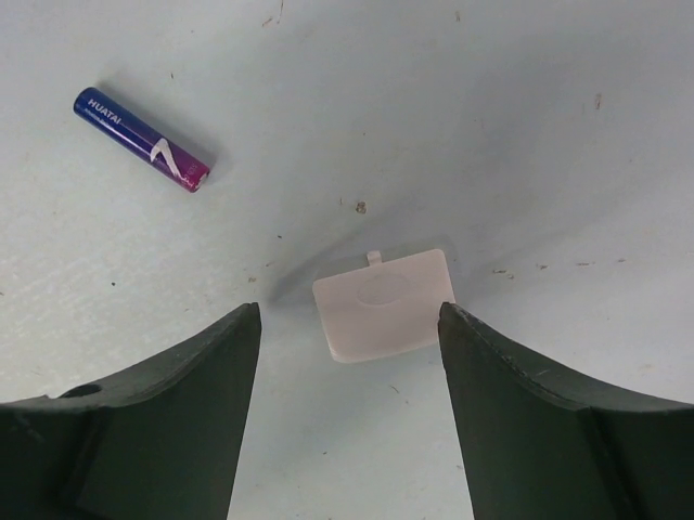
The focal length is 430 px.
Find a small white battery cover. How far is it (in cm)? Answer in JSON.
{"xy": [380, 308], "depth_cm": 16.0}
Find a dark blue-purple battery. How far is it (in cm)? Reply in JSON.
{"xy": [94, 107], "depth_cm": 12.9}
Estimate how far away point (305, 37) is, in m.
0.134
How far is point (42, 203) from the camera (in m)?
0.146
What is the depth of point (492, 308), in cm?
16.2
